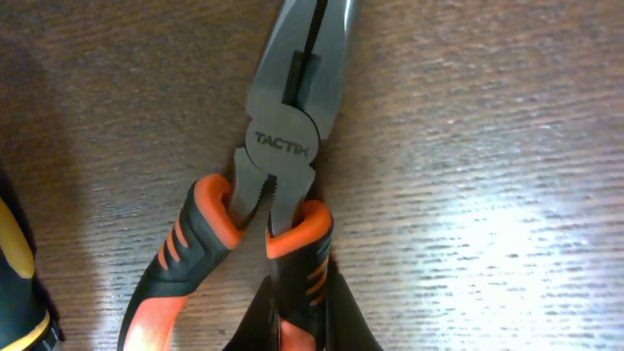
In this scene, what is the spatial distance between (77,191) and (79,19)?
50 mm

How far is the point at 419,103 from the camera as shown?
77 mm

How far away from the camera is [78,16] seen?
79mm

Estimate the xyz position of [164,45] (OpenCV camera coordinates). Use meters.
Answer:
(-0.036, -0.032, 0.079)

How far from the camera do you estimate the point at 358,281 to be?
9.6 centimetres

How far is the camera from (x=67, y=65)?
8.3cm

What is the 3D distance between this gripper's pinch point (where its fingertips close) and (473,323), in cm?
5.3

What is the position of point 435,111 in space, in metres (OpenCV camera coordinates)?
(0.031, -0.015, 0.078)

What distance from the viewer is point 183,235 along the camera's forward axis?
7.7 centimetres

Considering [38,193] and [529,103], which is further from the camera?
[38,193]

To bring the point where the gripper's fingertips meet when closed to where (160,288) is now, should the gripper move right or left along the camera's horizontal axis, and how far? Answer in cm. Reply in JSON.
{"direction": "left", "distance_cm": 3.8}

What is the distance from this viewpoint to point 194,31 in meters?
0.077

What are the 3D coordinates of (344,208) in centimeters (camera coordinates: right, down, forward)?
(1.0, 0.9, 8.9)

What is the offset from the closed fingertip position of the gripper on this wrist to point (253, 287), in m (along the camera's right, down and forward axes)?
(-0.017, 0.001, 0.007)

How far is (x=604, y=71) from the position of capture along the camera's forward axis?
0.071 meters

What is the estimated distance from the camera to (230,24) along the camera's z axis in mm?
75

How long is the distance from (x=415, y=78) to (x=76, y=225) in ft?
0.364

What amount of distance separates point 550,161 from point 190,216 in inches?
3.55

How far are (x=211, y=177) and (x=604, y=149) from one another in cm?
9.7

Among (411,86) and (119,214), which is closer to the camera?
(411,86)

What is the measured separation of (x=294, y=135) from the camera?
72 millimetres

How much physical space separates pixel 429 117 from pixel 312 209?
0.122 ft

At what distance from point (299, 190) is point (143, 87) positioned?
0.050 meters

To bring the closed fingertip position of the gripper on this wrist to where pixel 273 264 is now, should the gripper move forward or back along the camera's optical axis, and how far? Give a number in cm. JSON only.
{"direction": "back", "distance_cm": 1.7}
